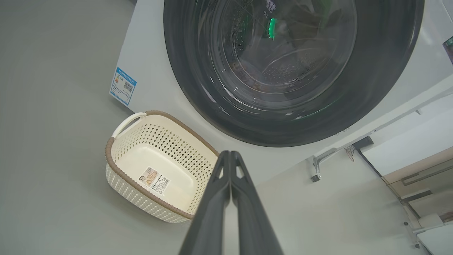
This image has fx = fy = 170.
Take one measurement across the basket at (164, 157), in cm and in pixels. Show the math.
True size ≈ 25.0 cm
Edge pixels: (134, 204), (185, 125)
Size in the image = √((185 − 134)² + (204 − 125)²) = 94 px
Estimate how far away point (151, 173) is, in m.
0.524
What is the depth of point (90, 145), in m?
0.469
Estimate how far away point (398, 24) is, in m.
0.282
